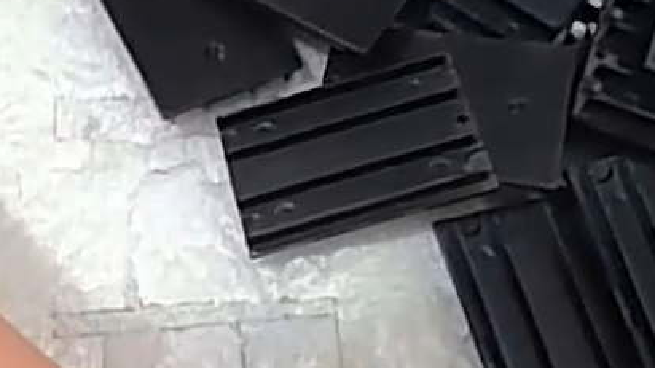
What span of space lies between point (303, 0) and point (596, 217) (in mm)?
83

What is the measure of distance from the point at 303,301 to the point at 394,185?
0.105 feet

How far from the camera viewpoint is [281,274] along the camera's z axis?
0.820 feet

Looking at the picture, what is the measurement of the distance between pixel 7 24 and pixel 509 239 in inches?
4.96

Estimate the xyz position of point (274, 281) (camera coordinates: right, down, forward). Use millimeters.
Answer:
(-12, 21, 250)

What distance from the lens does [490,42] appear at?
26.6 centimetres

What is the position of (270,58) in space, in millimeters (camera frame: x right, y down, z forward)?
(-13, -29, 264)

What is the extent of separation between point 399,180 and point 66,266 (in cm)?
7.4

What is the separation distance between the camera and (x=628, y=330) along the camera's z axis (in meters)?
0.245

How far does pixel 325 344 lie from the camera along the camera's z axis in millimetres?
245

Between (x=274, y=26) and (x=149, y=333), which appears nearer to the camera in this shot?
(x=149, y=333)

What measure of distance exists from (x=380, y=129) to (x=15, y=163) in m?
0.081

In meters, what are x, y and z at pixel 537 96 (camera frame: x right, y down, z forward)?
(0.047, -0.020, 0.258)

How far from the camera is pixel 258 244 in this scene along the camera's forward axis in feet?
0.814

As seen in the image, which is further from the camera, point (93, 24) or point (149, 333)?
point (93, 24)

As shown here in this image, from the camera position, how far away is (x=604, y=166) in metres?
0.256

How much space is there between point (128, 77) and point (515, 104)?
0.089m

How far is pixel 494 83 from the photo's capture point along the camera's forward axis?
0.262m

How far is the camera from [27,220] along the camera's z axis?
246 mm

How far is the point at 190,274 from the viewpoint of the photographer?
9.65 inches
